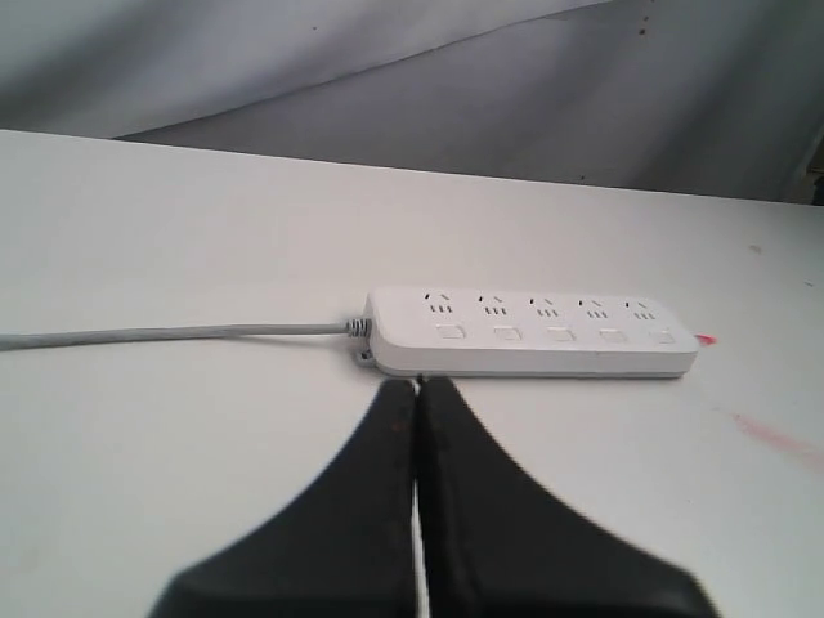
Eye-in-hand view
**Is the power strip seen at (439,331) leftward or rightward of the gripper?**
right

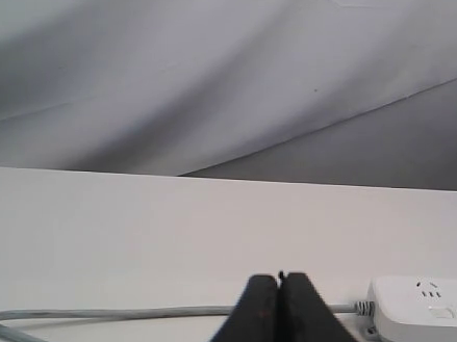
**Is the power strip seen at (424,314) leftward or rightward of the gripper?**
right

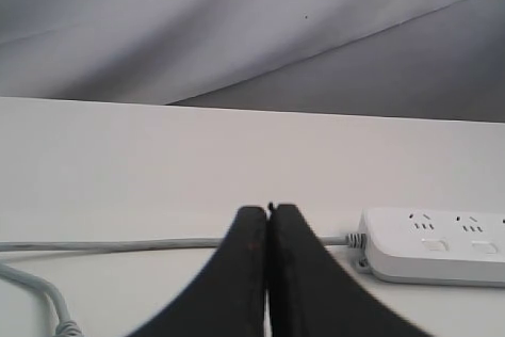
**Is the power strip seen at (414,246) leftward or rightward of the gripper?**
right

